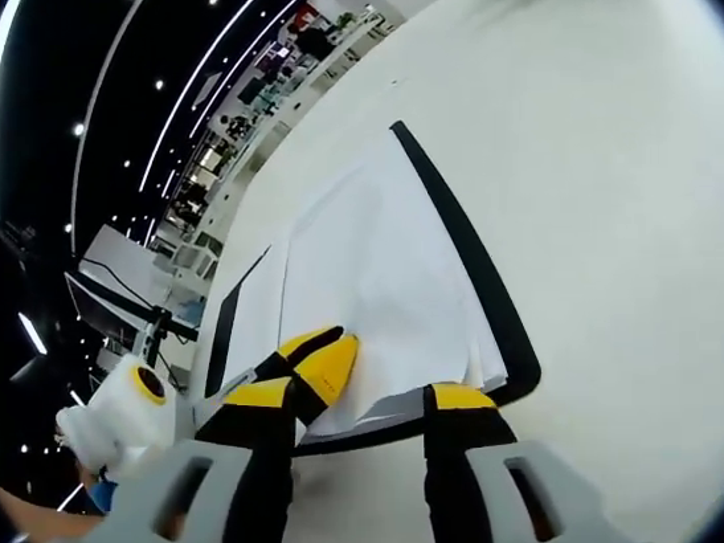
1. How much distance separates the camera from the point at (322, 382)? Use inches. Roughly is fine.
6
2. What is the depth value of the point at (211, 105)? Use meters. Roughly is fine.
4.71
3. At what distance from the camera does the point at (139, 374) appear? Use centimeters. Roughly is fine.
11
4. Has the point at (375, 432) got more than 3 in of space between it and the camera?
yes
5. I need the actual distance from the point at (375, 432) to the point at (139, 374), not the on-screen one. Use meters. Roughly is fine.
0.14
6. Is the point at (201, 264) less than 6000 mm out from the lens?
yes
